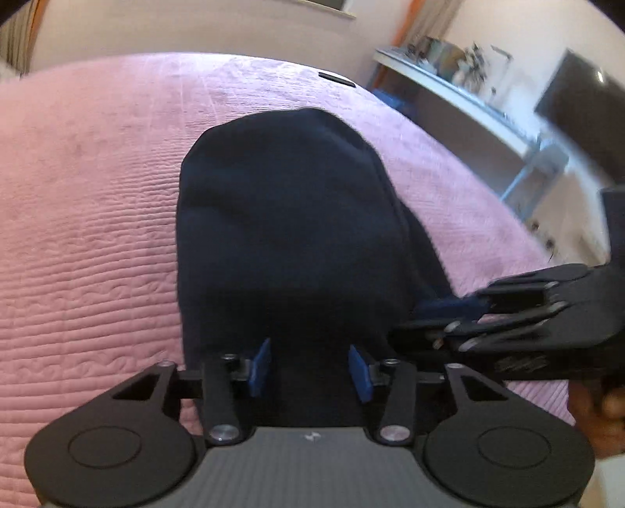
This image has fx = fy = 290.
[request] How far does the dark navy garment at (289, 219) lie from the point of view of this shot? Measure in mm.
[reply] It's about 198 millimeters away.
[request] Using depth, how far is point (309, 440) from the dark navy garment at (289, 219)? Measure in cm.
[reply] Roughly 15.9 centimeters.
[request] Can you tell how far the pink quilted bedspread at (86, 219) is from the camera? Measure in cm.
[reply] Roughly 24.5 centimeters.
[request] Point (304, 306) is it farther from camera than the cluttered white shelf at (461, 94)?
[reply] No.
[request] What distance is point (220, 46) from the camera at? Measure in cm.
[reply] About 129.0 centimeters.
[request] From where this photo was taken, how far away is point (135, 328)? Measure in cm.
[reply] Looks like 19.8 centimeters.
